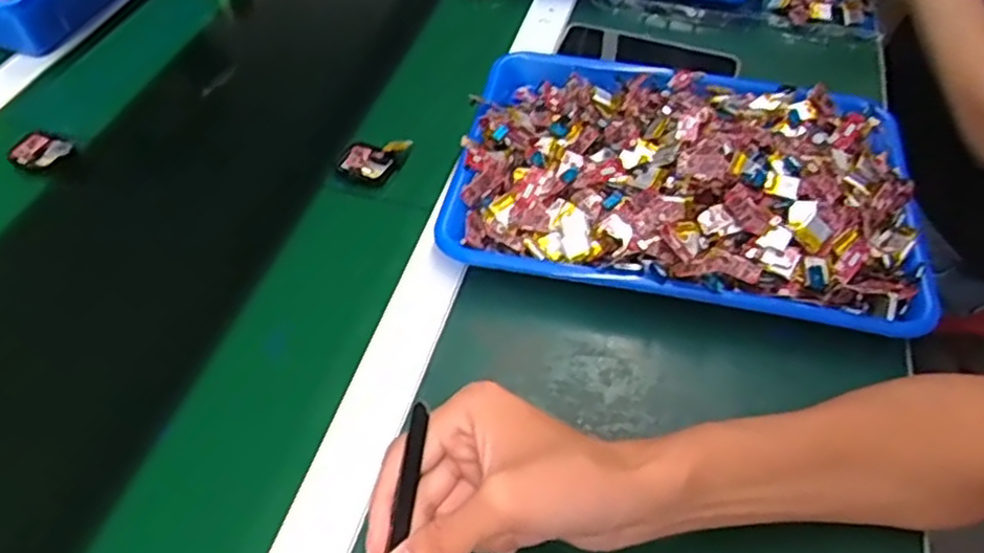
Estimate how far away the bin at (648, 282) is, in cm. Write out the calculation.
Edge pixels: (441, 203), (937, 289)
Real span: about 37.3 cm
Span in pixels = sqrt((937 - 441)^2 + (289 - 203)^2) = 503 px
Focal length: about 750 px
Distance from the camera = focal length * real span / span in pixels = 750 * 37.3 / 503 = 55.6 cm
